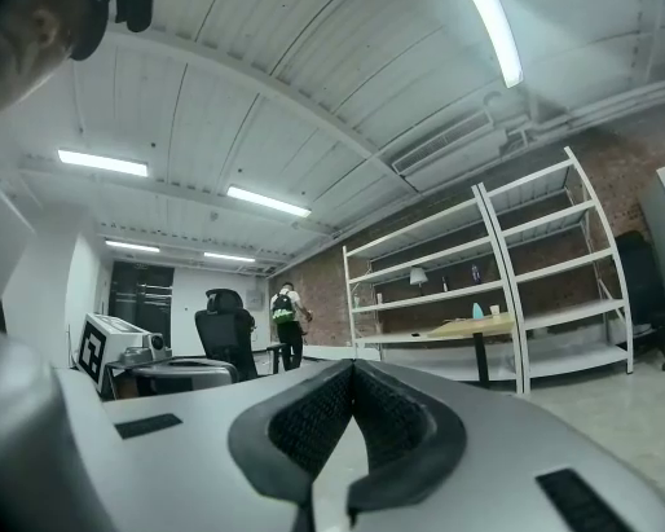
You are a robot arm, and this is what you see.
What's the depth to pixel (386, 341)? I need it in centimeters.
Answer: 218.3 centimeters
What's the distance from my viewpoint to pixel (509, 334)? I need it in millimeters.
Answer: 1629 millimeters
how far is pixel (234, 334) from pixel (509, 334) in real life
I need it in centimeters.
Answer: 268.5 centimeters
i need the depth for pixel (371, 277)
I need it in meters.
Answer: 2.545 meters
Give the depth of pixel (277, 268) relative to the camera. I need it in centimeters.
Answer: 617.2 centimeters
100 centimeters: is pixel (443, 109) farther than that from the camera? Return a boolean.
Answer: true
